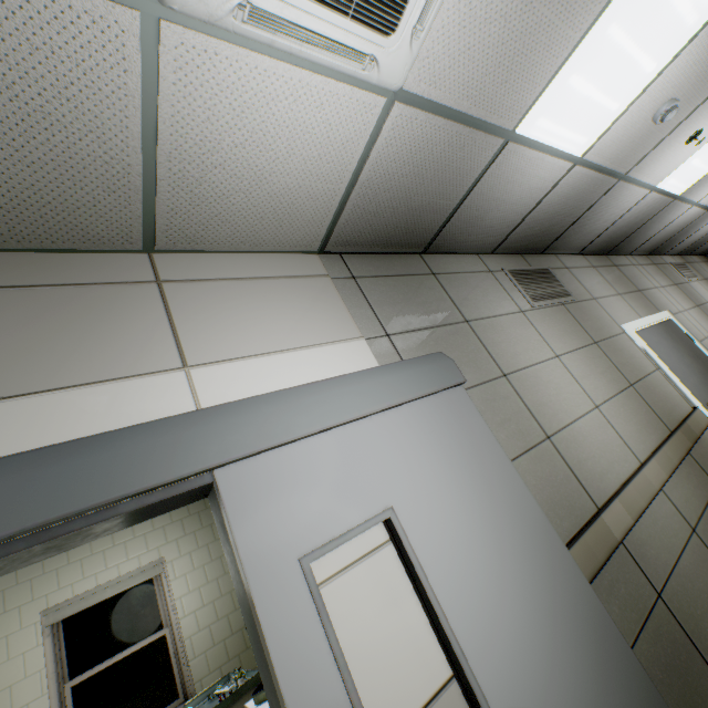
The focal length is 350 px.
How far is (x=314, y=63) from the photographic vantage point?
1.38 metres

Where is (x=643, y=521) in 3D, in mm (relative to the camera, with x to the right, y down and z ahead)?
(1866, 1081, 2283)

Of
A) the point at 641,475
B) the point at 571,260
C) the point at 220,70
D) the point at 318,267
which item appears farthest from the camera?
the point at 571,260

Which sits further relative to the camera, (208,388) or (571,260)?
(571,260)

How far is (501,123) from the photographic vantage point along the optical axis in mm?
2102

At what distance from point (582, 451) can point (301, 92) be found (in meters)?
2.67

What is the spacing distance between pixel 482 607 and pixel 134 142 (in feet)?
7.45

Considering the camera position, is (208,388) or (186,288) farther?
(186,288)

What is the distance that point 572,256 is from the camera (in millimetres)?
4648

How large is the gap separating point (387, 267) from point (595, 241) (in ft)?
11.8

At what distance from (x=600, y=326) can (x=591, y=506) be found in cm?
231

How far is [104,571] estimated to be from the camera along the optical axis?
476 centimetres

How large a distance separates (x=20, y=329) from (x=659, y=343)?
5652 millimetres

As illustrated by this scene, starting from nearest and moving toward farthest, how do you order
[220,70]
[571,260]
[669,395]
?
1. [220,70]
2. [669,395]
3. [571,260]

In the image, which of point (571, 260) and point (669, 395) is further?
point (571, 260)

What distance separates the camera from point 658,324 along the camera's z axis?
4555 mm

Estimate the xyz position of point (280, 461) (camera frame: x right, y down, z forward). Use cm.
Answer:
(-29, 43, 140)

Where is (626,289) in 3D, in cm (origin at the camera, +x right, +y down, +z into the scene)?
(374, -89, 486)

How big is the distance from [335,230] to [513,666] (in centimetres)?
228

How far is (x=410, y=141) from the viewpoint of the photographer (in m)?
1.92

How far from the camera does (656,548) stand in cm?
220

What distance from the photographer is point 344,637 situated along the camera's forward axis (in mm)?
1241

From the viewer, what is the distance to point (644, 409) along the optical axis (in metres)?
3.13
